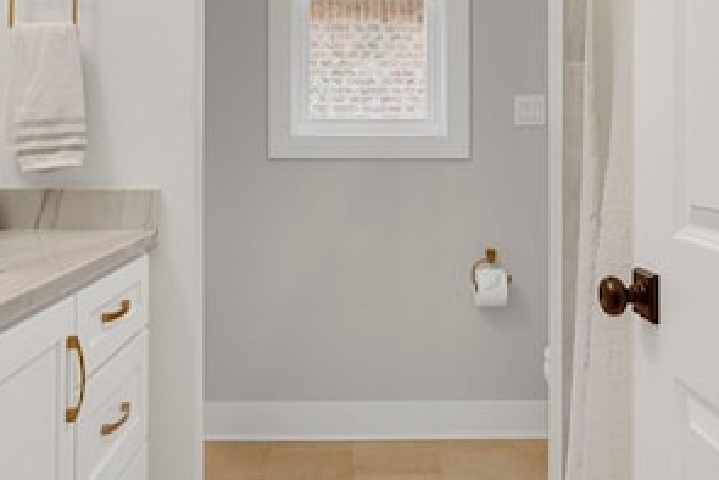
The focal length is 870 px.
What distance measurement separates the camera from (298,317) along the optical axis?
3.29 metres

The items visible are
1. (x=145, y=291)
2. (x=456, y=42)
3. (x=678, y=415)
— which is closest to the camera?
(x=678, y=415)

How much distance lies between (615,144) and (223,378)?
6.98ft

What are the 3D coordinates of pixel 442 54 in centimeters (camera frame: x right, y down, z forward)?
(31, -70, 322)

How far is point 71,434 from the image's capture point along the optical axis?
1532 mm

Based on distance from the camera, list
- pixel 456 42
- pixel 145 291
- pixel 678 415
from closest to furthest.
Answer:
1. pixel 678 415
2. pixel 145 291
3. pixel 456 42

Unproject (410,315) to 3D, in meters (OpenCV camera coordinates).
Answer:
(0.19, 0.28, 3.29)

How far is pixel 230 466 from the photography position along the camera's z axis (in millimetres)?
3089

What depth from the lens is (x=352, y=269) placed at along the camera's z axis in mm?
3273

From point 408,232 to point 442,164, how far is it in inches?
11.3

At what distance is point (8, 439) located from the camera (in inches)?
49.6

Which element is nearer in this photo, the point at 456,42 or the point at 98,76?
the point at 98,76

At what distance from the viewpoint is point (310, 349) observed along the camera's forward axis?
130 inches

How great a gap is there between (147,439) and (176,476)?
124 millimetres

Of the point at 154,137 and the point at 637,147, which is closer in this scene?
the point at 637,147

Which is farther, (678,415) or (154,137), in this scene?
(154,137)

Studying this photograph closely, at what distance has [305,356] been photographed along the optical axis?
3.31 m

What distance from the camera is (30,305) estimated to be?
1.30 m

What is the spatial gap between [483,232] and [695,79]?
2.31 metres

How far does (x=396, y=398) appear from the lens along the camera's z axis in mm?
3330

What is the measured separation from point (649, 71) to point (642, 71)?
3 cm

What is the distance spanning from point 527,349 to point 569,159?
56.5 inches

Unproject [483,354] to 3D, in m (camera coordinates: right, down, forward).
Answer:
(0.47, 0.42, 3.30)
